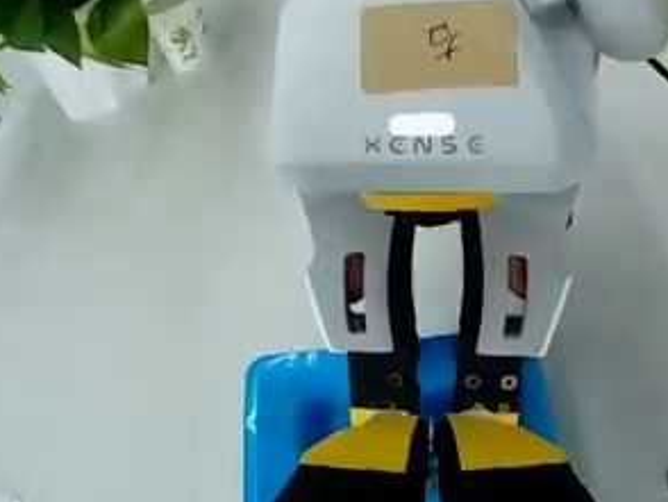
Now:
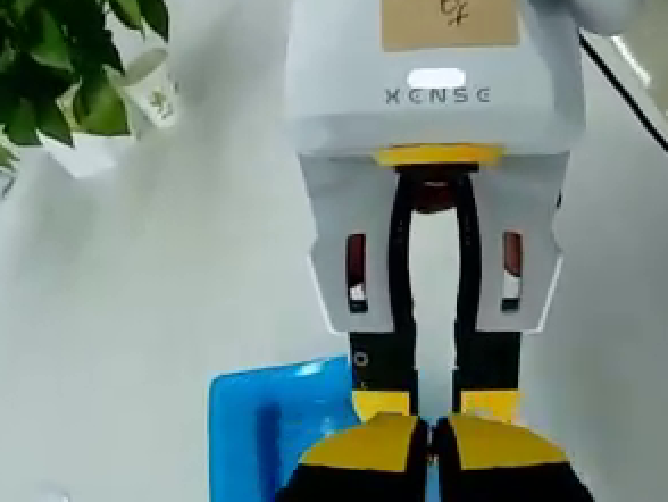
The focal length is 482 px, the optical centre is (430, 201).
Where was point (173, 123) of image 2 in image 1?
[194, 68]
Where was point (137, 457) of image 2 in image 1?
[119, 459]
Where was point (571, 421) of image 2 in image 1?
out of view
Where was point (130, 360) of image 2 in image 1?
[119, 330]
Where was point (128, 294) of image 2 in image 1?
[123, 249]
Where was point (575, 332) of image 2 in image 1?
out of view
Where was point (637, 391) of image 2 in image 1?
out of view
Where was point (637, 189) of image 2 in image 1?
out of view
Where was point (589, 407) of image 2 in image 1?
out of view
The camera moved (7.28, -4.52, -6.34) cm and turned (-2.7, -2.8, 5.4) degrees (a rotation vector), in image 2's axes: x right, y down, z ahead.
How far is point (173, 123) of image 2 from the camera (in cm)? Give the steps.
Match in image 1: (194, 68)
Lens distortion: too large to triangulate
Depth ≈ 53.0 cm
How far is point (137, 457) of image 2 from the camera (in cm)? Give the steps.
Match in image 1: (119, 459)
Lens distortion: too large to triangulate
Depth ≈ 27.8 cm
